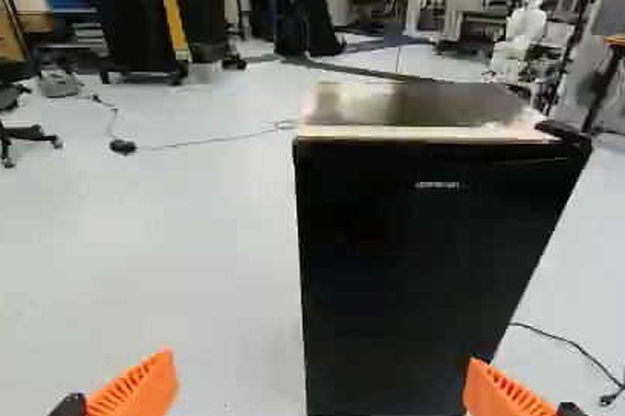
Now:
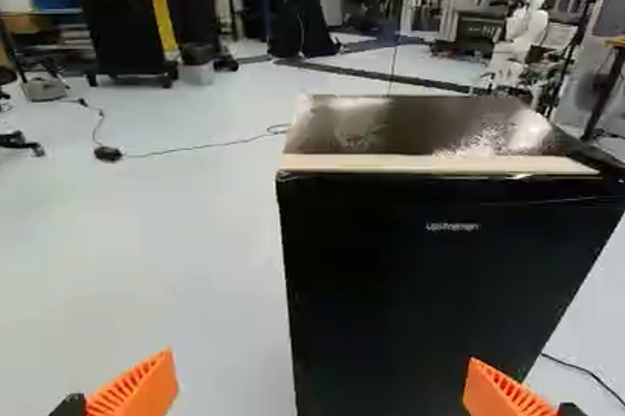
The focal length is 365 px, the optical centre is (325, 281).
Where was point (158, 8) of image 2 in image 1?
[168, 8]
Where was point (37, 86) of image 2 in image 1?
[52, 82]
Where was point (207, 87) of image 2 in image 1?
[216, 85]
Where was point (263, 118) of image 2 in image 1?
[271, 114]
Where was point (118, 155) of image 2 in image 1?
[132, 148]
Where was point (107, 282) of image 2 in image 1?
[126, 262]
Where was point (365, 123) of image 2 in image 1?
[367, 102]
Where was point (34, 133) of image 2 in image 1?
[52, 127]
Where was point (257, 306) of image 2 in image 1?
[266, 284]
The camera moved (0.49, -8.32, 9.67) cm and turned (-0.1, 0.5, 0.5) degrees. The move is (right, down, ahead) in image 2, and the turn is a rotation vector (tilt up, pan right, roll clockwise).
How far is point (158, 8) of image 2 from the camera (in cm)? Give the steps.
In image 1: (168, 8)
Lens distortion: small
Corrected for the turn = (168, 8) rotated by (0.1, -0.5, -0.5) degrees = (162, 7)
Parallax in x = 162 - 158 = 4 px, too small to triangulate
Estimated depth ~ 400.5 cm
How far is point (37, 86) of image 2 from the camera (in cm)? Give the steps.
In image 1: (52, 82)
Lens distortion: small
Corrected for the turn = (52, 82) rotated by (0.1, -0.5, -0.5) degrees = (45, 82)
Parallax in x = 45 - 37 = 8 px, too small to triangulate
Estimated depth ~ 346.3 cm
